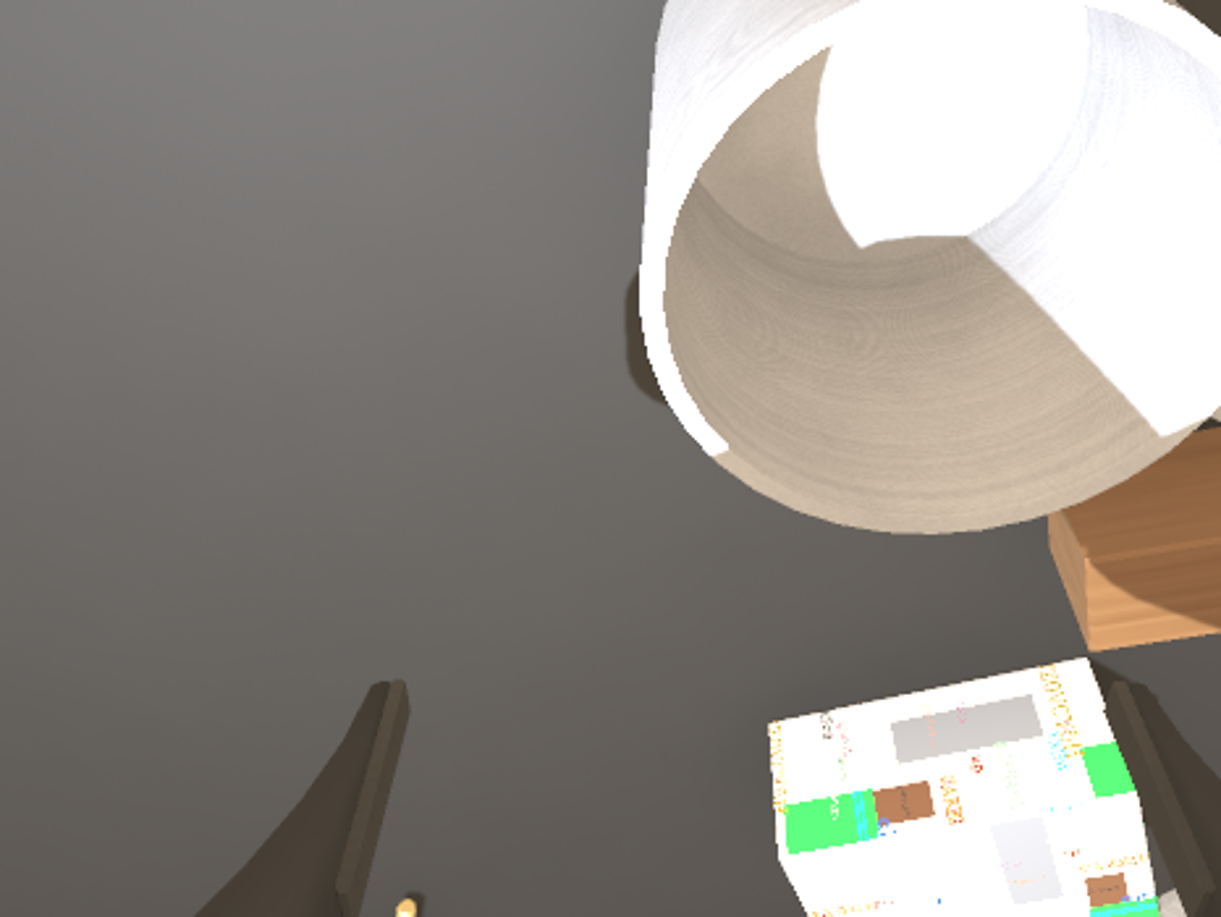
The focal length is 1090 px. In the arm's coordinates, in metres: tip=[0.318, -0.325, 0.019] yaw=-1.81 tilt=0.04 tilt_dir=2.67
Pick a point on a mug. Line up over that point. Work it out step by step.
Mug: at (955, 203)
Spot straight below the gripper: (744, 475)
Error right in the image ≈ 0.045 m
Error up in the image ≈ 0.006 m
Image right, in the arm's axes = (cos(yaw), sin(yaw)) = (cos(-1.81), sin(-1.81)) = (-0.237, -0.972)
Image up, in the arm's axes = (-sin(yaw), cos(yaw)) = (0.972, -0.237)
Move = error right × image right + error up × image up = 0.045 × (-0.237, -0.972) + 0.006 × (0.972, -0.237) = (-0.005, -0.045) m
Goal = tip + move = (0.318, -0.325) + (-0.005, -0.045) = (0.313, -0.370) m
Length of the move = √((-0.005)² + (-0.045)²) = 0.045 m
Lined up before the move (within 0.02 m)? 0.045 ≥ 0.02, so no
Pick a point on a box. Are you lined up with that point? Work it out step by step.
Box: at (960, 816)
Spot straight below the gripper: (744, 475)
Error right in the image ≈ 0.062 m
Error up in the image ≈ -0.149 m
Image right, in the arm's axes = (cos(yaw), sin(yaw)) = (cos(-1.81), sin(-1.81)) = (-0.237, -0.972)
Image up, in the arm's axes = (-sin(yaw), cos(yaw)) = (0.972, -0.237)
Move = error right × image right + error up × image up = 0.062 × (-0.237, -0.972) + (-0.149) × (0.972, -0.237) = (-0.160, -0.025) m
Goal = tip + move = (0.318, -0.325) + (-0.160, -0.025) = (0.158, -0.350) m
Length of the move = √((-0.160)² + (-0.025)²) = 0.162 m
Lined up (within 0.02 m)? 0.162 ≥ 0.02, so no
